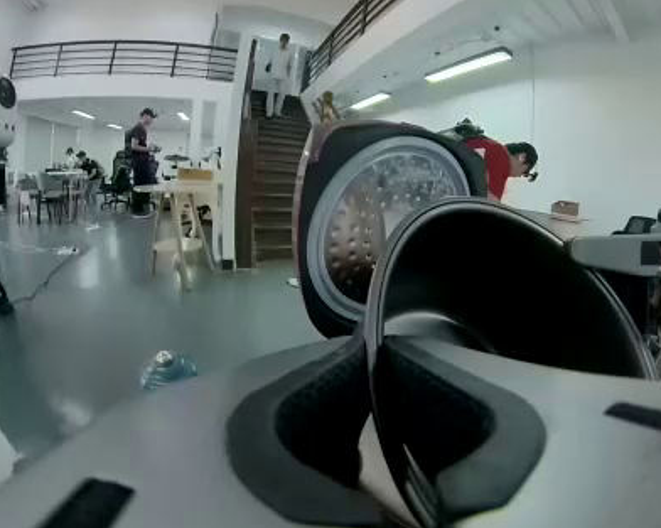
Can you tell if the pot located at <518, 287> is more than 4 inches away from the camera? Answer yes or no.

yes

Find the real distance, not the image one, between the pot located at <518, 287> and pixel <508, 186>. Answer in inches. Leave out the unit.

113.9

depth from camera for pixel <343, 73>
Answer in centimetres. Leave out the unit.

311.1

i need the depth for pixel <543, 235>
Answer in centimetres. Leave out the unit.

14.9

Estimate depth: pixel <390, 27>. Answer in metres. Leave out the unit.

1.929

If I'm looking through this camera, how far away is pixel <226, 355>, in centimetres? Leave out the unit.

136.1

